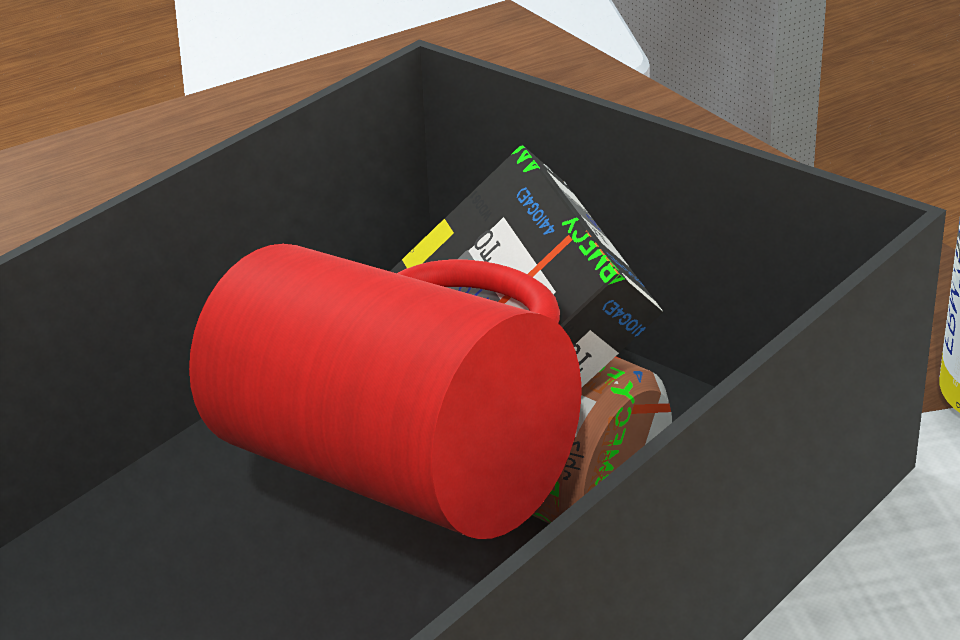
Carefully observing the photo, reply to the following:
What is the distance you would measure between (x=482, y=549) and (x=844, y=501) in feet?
0.456

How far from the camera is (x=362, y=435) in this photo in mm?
568

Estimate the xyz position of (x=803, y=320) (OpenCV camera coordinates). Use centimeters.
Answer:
(10.9, 0.0, 61.8)

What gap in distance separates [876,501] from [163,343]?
0.964 feet

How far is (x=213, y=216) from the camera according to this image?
746 mm

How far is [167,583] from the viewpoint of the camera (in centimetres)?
69.4

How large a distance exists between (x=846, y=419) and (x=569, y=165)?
0.601ft

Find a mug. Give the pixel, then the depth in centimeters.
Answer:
(393, 381), 56.1 centimeters

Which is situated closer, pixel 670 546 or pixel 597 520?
pixel 597 520

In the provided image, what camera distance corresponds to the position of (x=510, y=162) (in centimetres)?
68.8

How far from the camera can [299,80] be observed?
3.505 ft

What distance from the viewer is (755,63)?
91.65 inches

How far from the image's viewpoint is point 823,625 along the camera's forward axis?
0.666 meters

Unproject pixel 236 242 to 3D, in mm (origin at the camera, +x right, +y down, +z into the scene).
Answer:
(-101, -32, 762)

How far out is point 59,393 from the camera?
0.712 m

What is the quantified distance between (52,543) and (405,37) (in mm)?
491

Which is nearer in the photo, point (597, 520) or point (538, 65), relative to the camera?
point (597, 520)

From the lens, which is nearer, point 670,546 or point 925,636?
point 670,546
